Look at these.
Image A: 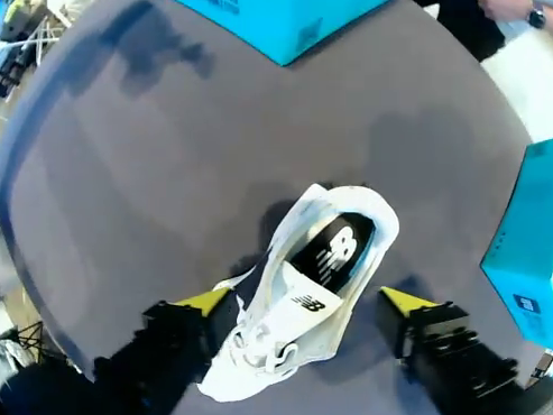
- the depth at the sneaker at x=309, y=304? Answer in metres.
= 0.163
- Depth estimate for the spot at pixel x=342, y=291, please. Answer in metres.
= 0.187
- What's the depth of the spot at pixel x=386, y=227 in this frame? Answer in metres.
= 0.145
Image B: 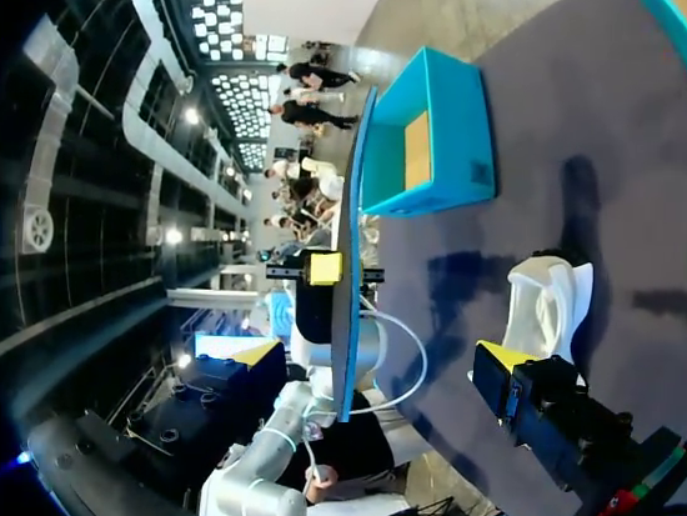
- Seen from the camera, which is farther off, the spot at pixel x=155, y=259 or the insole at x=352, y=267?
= spot at pixel x=155, y=259
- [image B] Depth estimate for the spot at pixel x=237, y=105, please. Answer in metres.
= 6.593
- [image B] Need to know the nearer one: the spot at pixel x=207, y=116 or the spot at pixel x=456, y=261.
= spot at pixel x=456, y=261
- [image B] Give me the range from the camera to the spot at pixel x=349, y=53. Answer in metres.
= 4.859
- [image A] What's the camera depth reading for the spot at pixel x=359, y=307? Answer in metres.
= 0.256
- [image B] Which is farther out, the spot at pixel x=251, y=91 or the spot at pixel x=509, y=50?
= spot at pixel x=251, y=91
